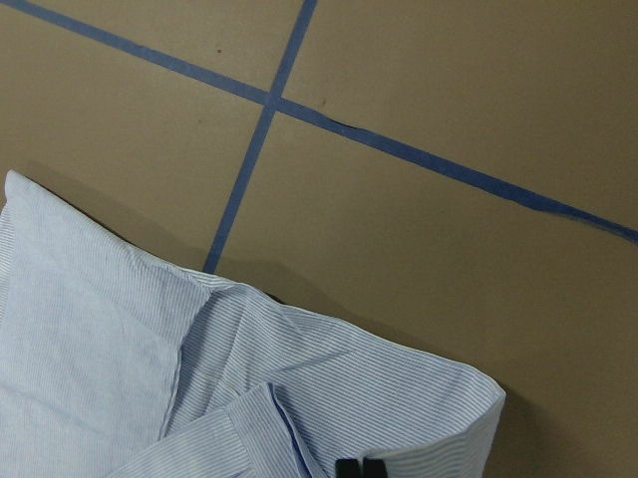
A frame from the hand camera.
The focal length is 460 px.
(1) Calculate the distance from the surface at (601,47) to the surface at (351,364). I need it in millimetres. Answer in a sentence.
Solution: The actual distance between the surface at (601,47) and the surface at (351,364) is close to 247 millimetres.
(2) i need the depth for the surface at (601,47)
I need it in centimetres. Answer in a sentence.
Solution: The distance from the camera to the surface at (601,47) is 26.8 centimetres.
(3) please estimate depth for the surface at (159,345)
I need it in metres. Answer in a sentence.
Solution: The surface at (159,345) has a depth from the camera of 0.350 metres.
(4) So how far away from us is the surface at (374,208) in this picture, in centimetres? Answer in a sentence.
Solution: The distance between the lens and the surface at (374,208) is 31.0 centimetres.
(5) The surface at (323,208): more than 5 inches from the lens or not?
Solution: yes
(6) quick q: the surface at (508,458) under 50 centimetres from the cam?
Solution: yes
